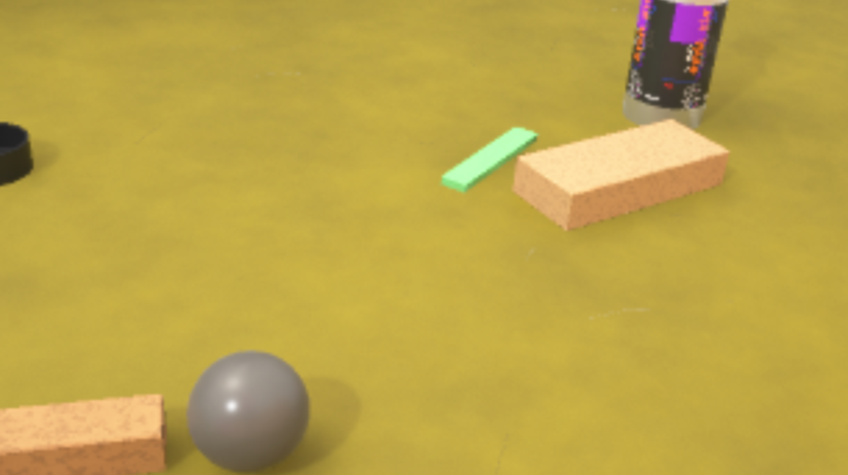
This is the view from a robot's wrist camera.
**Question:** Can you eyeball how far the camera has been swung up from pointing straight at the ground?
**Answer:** 58°.

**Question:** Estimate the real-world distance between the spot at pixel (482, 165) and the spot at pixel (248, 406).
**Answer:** 24.8 cm.

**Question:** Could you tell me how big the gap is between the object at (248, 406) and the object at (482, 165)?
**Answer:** 18.9 cm.

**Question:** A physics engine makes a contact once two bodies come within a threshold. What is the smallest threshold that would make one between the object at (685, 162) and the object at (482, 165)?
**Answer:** 2.0 cm.

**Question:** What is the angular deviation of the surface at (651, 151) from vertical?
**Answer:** 90°.

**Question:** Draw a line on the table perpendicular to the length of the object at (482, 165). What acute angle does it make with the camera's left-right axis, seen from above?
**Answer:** 32°.

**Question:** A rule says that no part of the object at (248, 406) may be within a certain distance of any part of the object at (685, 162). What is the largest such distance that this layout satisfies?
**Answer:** 18.4 cm.

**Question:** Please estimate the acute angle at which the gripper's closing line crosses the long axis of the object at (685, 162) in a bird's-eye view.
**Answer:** 33°.

